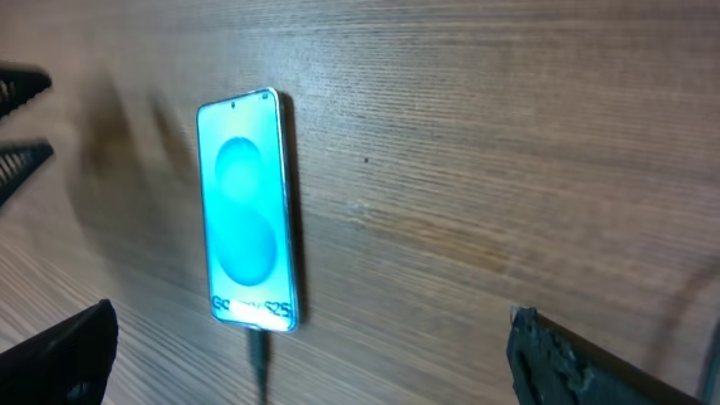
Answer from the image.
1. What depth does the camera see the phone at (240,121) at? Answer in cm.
25.3
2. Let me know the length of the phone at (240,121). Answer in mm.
143
